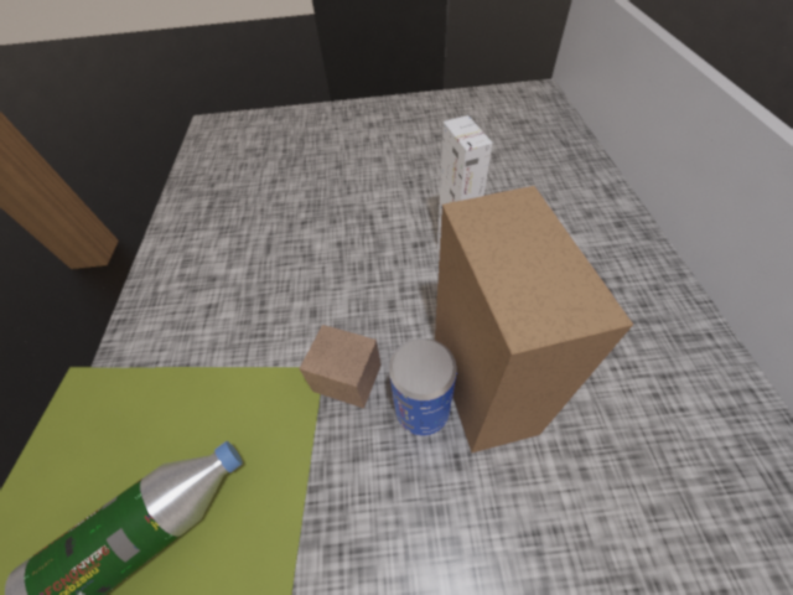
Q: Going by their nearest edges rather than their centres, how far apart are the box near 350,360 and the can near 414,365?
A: ~35 mm
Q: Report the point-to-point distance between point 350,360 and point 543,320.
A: ~243 mm
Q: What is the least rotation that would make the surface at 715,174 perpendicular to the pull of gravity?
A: ~90°
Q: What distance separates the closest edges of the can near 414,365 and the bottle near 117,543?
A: ~175 mm
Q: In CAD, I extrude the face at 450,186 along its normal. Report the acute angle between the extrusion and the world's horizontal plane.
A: ~0°
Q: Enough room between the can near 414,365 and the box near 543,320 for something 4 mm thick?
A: yes
